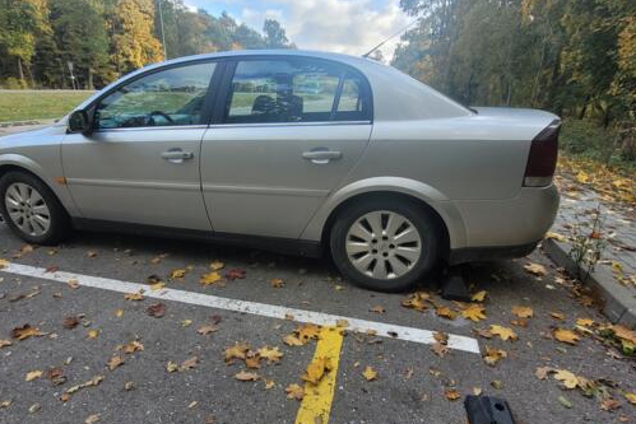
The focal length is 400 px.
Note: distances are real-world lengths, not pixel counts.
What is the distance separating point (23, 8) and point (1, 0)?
170 cm

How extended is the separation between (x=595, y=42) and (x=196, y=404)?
13.8m

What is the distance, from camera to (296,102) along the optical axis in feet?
9.66

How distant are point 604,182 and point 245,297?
6.69 m

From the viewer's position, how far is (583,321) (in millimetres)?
2807

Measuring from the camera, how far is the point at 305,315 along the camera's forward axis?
2.74 metres

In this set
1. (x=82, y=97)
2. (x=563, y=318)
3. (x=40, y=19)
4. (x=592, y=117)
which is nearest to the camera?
(x=563, y=318)

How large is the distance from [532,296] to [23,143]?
4503mm

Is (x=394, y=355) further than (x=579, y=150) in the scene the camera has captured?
No

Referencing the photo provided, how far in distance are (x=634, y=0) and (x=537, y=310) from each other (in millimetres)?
6281

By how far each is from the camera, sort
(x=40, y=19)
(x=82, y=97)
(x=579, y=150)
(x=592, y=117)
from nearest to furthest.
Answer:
(x=579, y=150) → (x=592, y=117) → (x=82, y=97) → (x=40, y=19)

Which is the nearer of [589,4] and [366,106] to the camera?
[366,106]

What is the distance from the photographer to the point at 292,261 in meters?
3.54

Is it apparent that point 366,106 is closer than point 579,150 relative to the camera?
Yes

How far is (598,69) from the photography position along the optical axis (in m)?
12.1

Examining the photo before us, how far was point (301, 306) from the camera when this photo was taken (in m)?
2.85

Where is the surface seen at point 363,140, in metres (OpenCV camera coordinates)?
(0.30, -0.48, 2.77)

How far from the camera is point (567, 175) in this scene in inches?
295

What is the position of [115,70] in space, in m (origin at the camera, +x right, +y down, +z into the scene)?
(-25.01, -17.33, 48.07)

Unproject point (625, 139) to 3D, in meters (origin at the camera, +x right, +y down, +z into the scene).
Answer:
(8.12, -1.91, 11.27)

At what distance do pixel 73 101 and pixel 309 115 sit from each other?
78.9 ft

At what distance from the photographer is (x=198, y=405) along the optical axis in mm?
1941

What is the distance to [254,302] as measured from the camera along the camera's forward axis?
2.87 m
